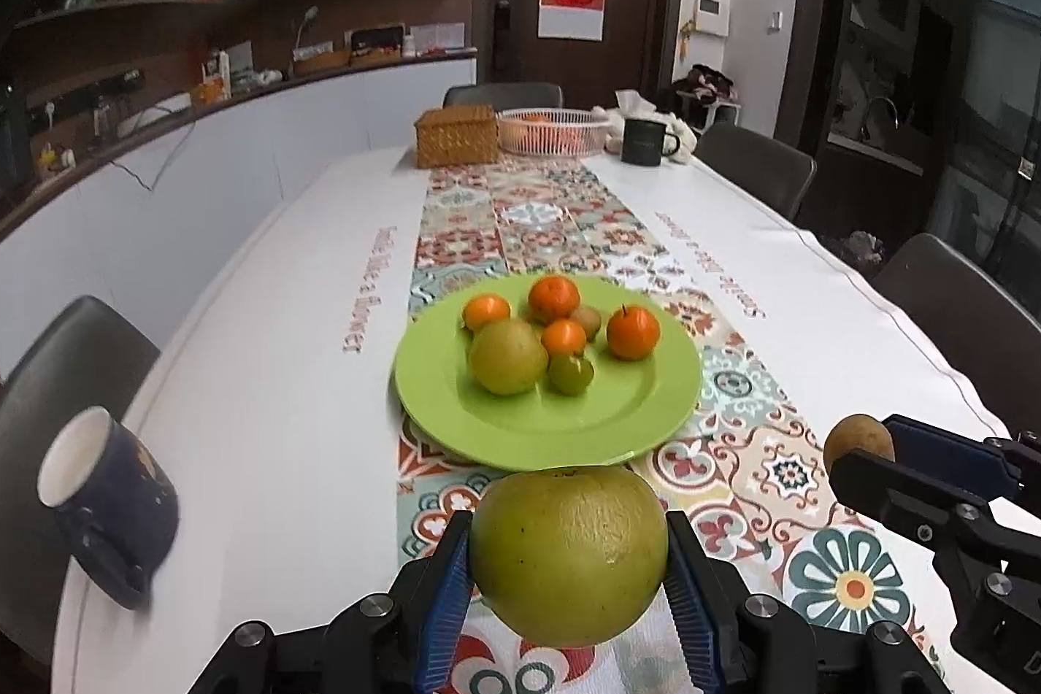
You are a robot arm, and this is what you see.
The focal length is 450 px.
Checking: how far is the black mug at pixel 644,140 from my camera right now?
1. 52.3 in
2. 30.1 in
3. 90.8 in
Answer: 2
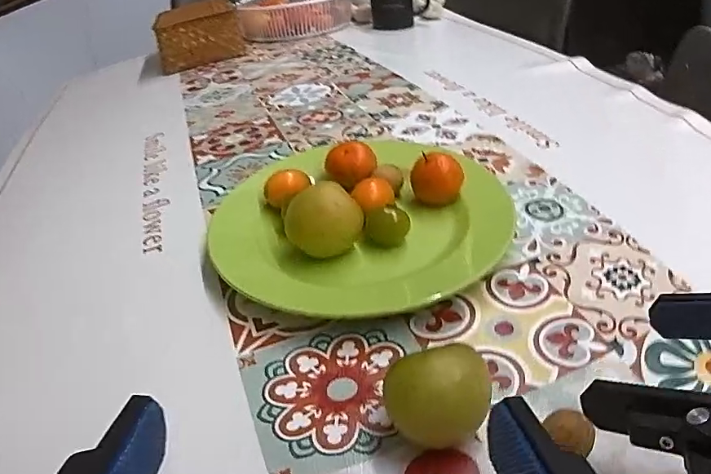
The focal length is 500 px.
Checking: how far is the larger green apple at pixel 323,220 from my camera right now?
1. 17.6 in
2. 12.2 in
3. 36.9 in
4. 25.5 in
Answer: 2
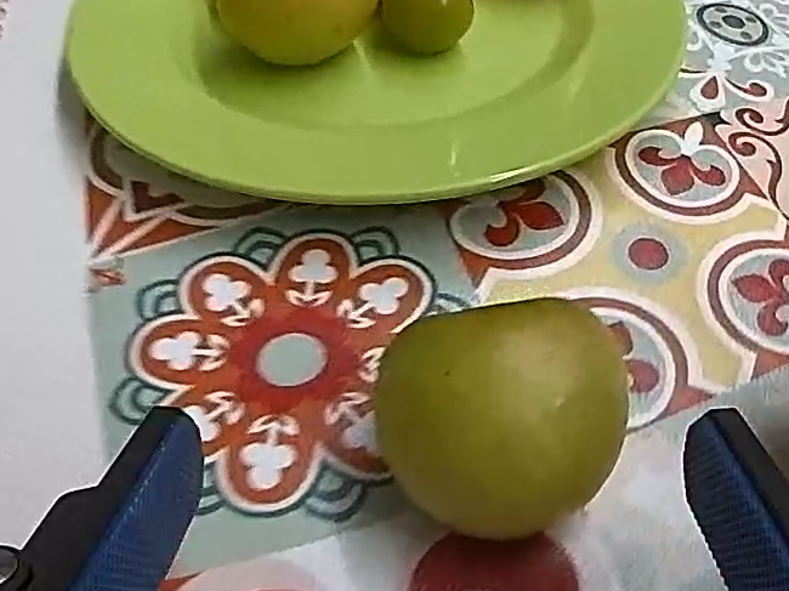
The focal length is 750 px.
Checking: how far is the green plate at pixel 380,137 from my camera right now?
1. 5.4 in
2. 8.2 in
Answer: 2
